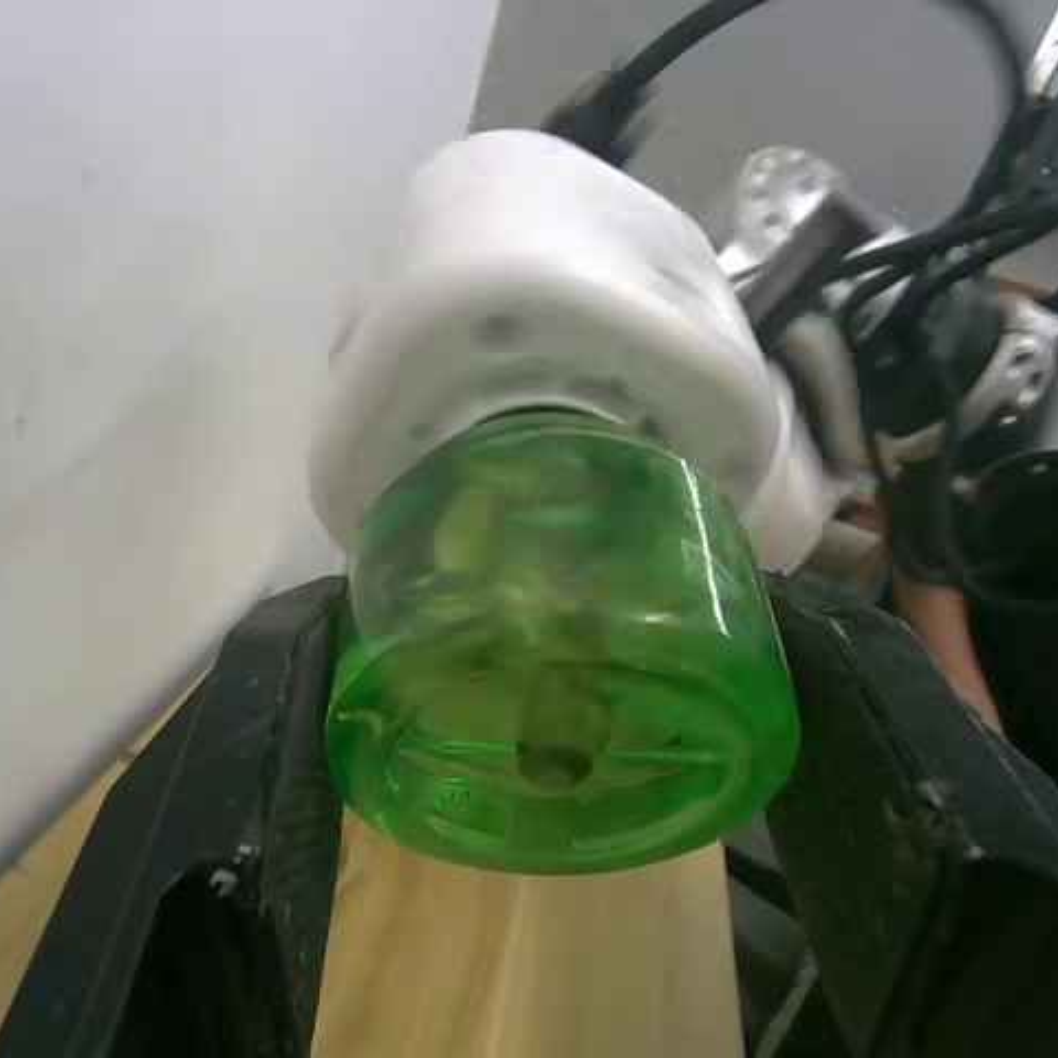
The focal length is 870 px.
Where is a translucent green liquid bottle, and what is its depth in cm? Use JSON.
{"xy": [565, 693], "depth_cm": 7.1}
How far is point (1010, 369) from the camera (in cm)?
25.3
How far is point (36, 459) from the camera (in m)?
0.289
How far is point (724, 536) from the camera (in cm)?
8.1
